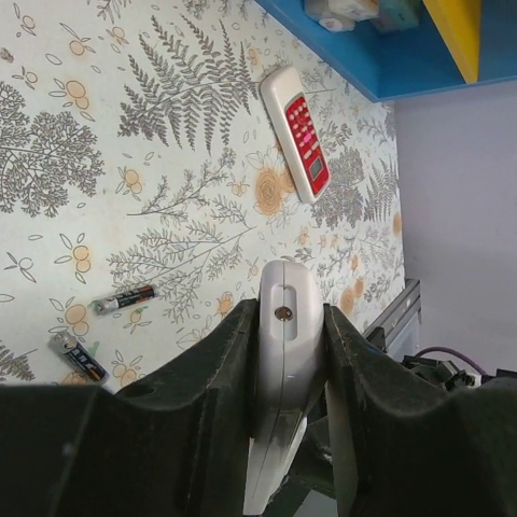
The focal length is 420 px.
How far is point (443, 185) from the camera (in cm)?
72.6
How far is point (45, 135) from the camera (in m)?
0.232
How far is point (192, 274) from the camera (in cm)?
32.9
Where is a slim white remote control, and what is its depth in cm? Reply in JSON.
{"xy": [282, 88], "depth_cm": 39.1}
